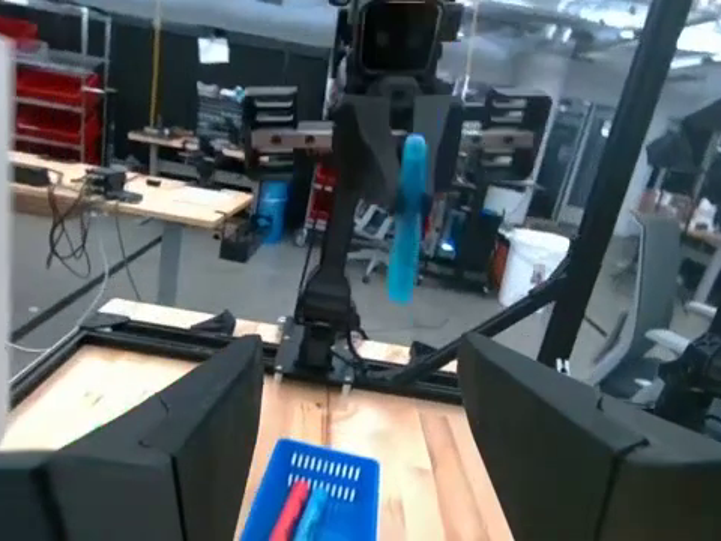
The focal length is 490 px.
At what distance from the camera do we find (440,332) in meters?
3.237

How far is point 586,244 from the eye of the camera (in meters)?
0.711

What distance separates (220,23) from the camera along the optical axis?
495.3 centimetres

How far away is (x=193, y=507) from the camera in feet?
0.204

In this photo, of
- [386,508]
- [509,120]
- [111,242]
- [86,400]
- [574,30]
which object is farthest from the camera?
[574,30]

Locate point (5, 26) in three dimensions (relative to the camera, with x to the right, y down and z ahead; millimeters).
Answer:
(-3572, -2459, 4584)

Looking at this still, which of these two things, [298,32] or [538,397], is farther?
[298,32]

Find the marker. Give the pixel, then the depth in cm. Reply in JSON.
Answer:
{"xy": [407, 218], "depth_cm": 23.7}

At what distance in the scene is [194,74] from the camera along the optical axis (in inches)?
195.42

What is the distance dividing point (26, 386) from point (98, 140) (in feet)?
17.465

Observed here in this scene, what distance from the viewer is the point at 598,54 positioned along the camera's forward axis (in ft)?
14.552

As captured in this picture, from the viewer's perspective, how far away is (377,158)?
25.4 cm

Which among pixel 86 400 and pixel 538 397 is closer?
pixel 538 397

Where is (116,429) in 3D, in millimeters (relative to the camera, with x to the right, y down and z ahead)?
(-32, 21, 61)

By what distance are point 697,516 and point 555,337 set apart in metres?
0.764

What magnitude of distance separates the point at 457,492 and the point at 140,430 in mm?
605

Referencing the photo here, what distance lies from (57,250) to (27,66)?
3.946 m

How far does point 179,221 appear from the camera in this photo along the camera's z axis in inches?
76.63
